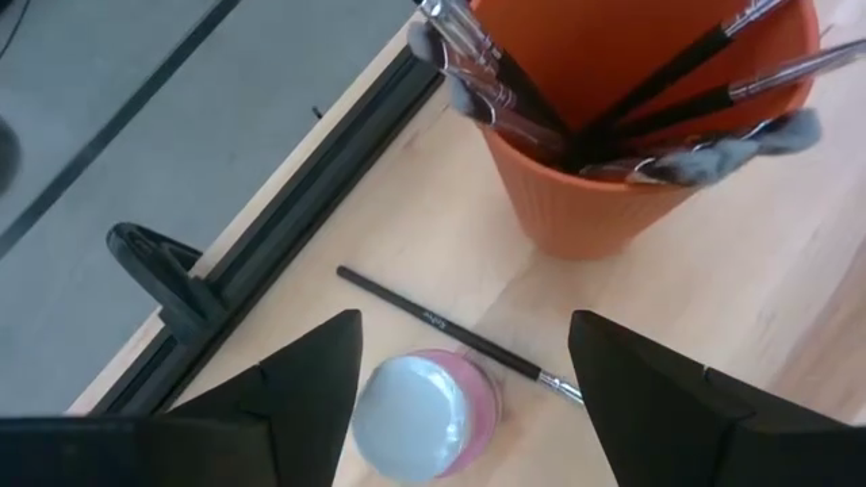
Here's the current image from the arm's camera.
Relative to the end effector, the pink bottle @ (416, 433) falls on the left.
